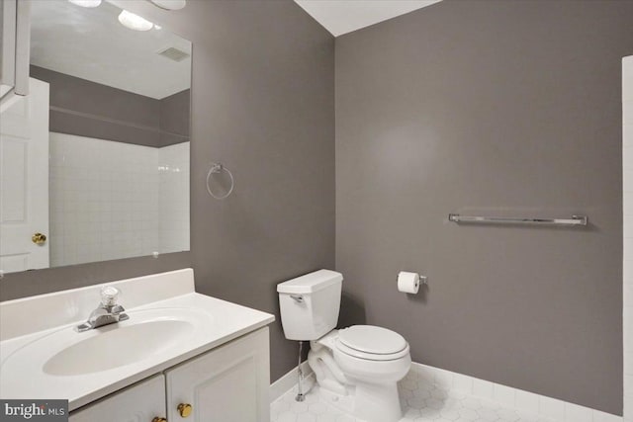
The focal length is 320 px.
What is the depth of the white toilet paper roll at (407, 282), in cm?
209.0
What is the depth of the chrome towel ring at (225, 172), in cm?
155.2
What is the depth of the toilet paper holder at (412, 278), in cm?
214.6
